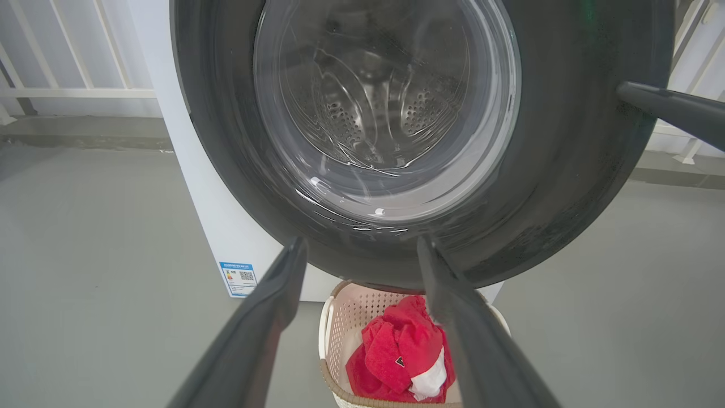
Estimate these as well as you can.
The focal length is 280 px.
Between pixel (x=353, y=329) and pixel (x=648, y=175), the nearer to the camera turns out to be pixel (x=353, y=329).
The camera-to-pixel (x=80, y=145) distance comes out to 1274 mm.
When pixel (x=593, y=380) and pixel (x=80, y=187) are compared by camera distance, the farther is pixel (x=80, y=187).
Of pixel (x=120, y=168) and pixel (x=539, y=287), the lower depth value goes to pixel (x=539, y=287).
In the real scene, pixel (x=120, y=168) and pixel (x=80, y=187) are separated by 166 mm, point to point.
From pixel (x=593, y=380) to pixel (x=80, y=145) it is 2076 mm.
